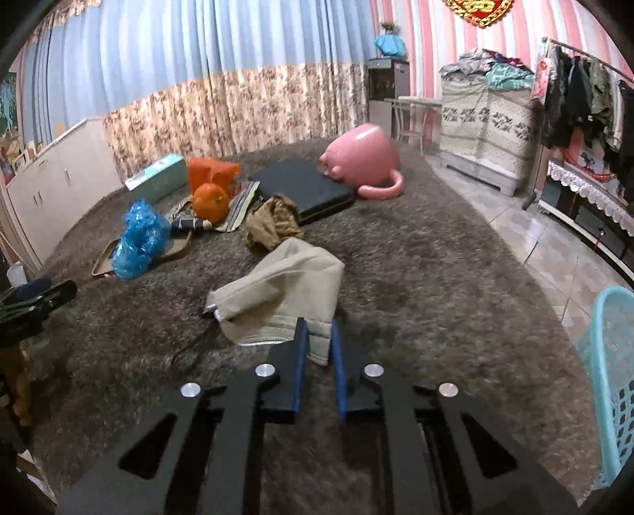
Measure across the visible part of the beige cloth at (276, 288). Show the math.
Real size: about 6.8 cm
Edge pixels: (263, 344), (288, 238)
Apparent size = sqrt((288 - 263)^2 + (344 - 238)^2) = 109 px
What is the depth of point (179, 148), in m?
1.85
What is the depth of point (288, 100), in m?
2.12
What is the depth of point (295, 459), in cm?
8.5
